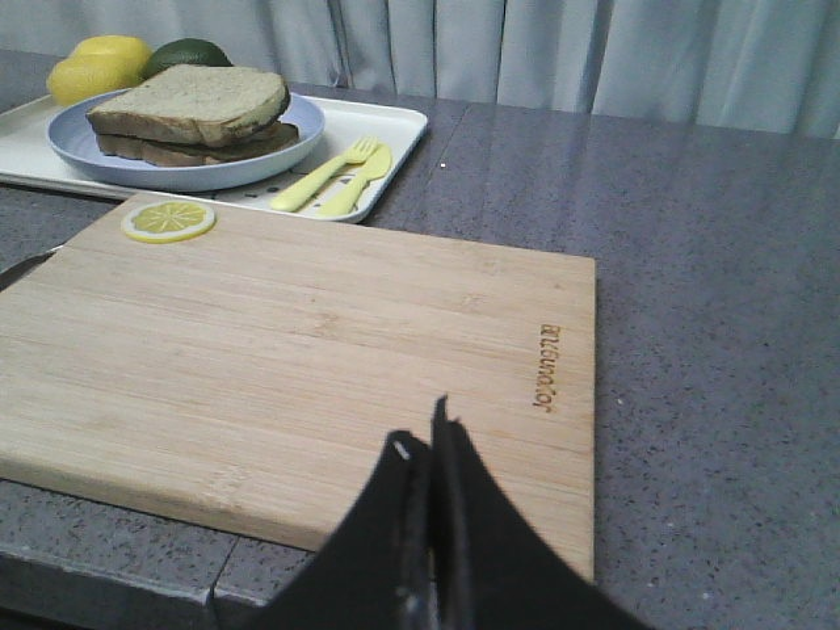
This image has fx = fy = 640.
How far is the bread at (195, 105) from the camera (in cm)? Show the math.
Physical span ≈ 14.9 cm
Opposite edges: (101, 103), (285, 107)
Apparent span = √((285 − 101)² + (107 − 103)²) = 184 px
Depth = focal length × physical span ÷ apparent span = 640 × 14.9 ÷ 184 = 51.8 cm
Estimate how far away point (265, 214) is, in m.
0.455
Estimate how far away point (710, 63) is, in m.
0.682
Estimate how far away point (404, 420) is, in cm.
29.1
